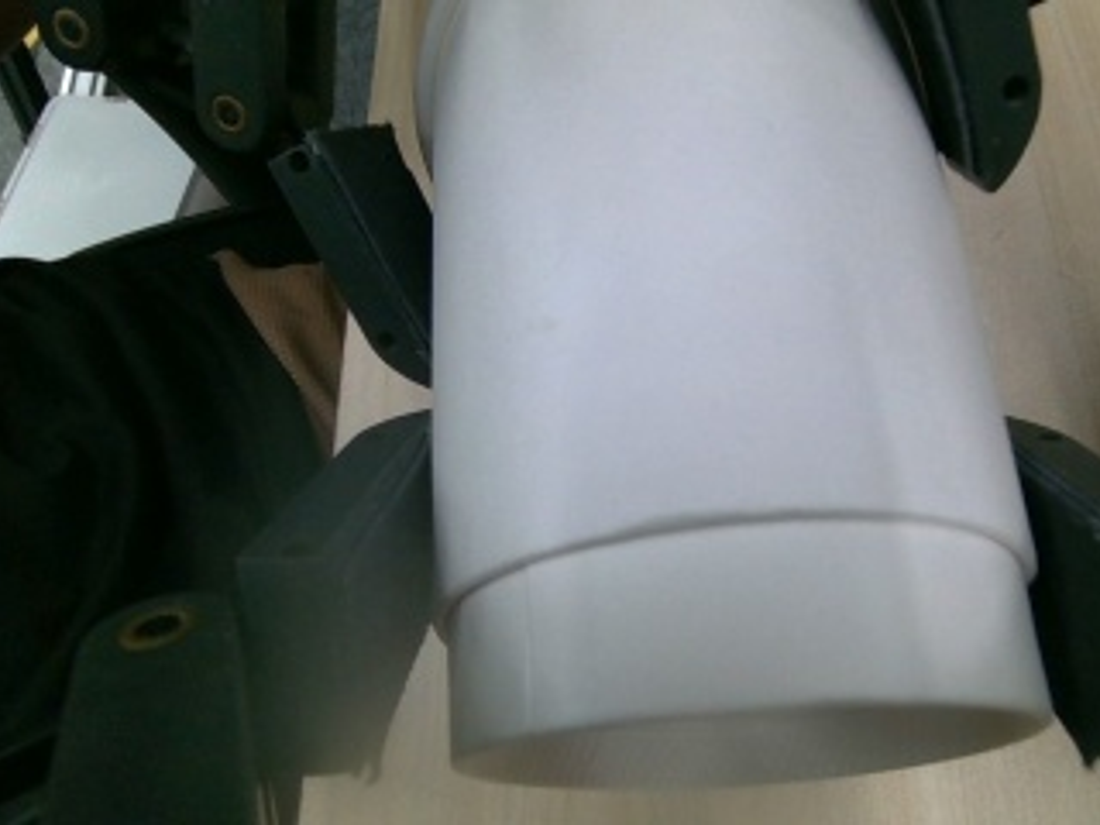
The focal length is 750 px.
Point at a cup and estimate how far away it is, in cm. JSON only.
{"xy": [702, 345], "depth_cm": 6.1}
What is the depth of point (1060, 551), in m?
0.070
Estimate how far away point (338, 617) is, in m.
0.061
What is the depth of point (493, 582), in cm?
6.2
